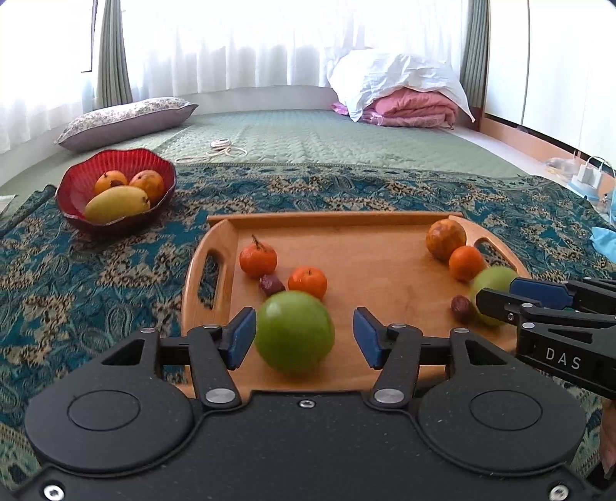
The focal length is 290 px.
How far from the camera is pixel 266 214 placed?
368 mm

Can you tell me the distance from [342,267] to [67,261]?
1.221 ft

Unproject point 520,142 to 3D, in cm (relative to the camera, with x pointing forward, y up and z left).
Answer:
(113.0, 52.9, -112.2)

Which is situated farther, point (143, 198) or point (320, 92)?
point (320, 92)

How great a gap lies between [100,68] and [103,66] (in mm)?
19

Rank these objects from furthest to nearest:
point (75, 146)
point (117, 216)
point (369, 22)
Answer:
point (369, 22) > point (75, 146) > point (117, 216)

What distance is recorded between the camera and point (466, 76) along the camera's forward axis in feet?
4.547

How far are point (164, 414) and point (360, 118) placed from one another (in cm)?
141.4

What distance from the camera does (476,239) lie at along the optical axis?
0.338m

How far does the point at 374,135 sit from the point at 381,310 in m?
0.923

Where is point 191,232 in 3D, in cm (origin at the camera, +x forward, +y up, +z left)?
(36.7, 1.4, 15.6)

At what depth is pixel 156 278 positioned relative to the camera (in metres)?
0.288

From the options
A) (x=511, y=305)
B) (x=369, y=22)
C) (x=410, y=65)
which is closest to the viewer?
(x=511, y=305)

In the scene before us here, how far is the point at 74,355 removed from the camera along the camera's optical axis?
0.615ft

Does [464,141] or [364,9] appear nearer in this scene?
[464,141]

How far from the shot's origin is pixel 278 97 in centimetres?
148.6

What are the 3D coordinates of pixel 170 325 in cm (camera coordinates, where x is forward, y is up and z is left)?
(23.2, -7.4, 12.3)

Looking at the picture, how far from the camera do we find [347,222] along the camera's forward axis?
383mm

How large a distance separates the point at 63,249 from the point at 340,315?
15.89 inches

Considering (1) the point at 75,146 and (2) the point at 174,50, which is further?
(2) the point at 174,50

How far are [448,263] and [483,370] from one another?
0.933 feet

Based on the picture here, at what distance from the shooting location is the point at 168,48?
3.975 ft

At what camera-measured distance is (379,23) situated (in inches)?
50.16
